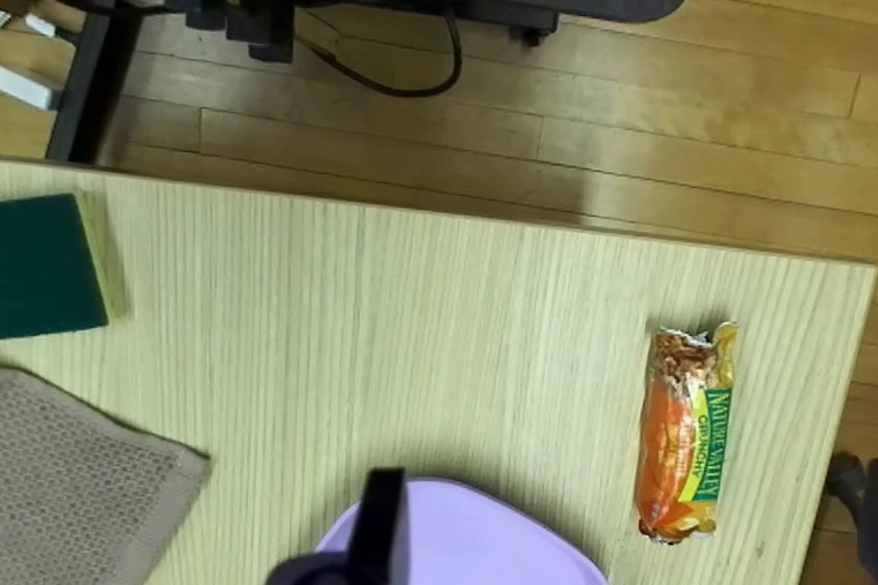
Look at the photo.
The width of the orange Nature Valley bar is 4.8 cm.
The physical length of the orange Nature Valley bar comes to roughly 12.2 cm.
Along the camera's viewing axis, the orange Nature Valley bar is 45.7 cm out.
